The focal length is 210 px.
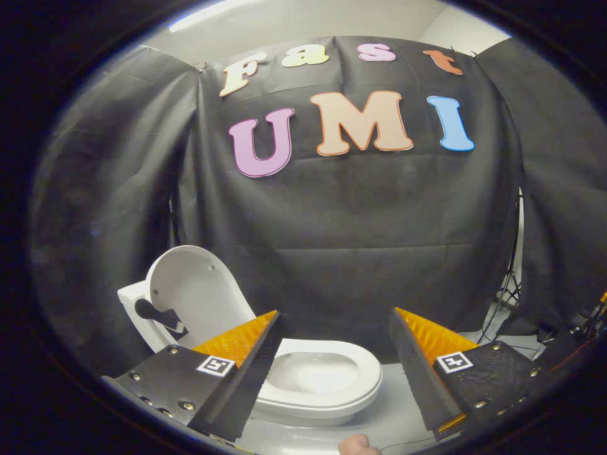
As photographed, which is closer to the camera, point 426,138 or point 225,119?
point 426,138

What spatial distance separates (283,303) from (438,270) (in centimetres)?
65.1

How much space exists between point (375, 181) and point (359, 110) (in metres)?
0.349

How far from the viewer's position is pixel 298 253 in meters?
0.792

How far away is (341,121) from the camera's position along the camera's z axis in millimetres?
695

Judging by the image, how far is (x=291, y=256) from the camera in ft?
2.630

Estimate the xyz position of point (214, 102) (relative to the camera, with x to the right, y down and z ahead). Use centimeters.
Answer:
(-53.6, -79.1, 86.6)

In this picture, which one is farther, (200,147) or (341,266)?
(200,147)

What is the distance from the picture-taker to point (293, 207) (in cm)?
79.2

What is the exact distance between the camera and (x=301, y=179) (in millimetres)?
774

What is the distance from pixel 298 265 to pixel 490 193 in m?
0.861

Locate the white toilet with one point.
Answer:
(320, 385)

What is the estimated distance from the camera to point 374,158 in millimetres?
686

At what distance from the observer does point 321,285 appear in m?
0.772

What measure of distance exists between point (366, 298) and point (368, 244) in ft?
0.795

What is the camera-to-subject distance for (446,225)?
62.2 centimetres

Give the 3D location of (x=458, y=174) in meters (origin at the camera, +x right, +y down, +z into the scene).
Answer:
(0.580, -0.248, 0.606)
